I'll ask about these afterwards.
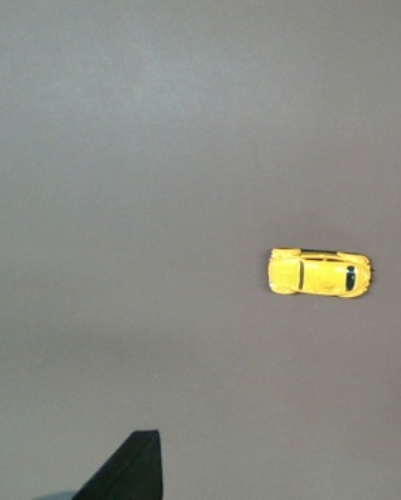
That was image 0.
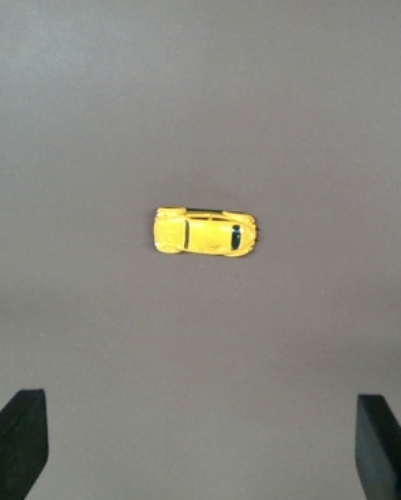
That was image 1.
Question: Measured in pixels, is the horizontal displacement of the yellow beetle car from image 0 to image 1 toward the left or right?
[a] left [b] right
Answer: a

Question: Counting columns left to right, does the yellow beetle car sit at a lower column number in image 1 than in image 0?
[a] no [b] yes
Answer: b

